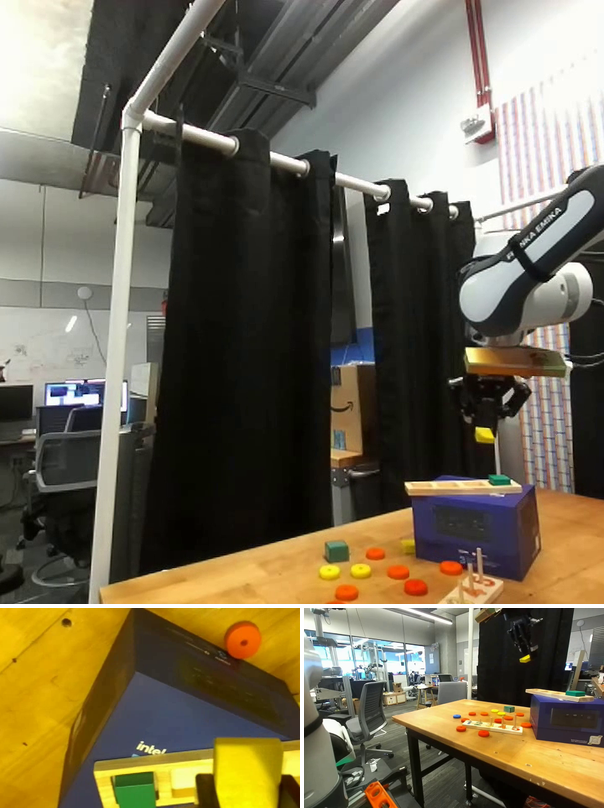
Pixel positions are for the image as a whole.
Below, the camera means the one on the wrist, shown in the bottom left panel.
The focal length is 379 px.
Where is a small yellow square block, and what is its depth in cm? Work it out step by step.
Position in the image: (248, 776)
Edges: (214, 776), (280, 777)
Size in the image = sqrt((280 - 214)^2 + (777 - 776)^2) = 66 px
Real size ≈ 2.8 cm
Depth = focal length * real size / size in the image = 379 * 2.8 / 66 = 16.1 cm
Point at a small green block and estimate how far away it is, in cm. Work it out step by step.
Position in the image: (136, 792)
Edges: (114, 795), (154, 790)
Size in the image = sqrt((154 - 114)^2 + (795 - 790)^2) = 40 px
Real size ≈ 3.3 cm
Depth = focal length * real size / size in the image = 379 * 3.3 / 40 = 31.3 cm
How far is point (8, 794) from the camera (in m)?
0.52
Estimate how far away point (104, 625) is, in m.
0.37
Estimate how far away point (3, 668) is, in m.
0.39
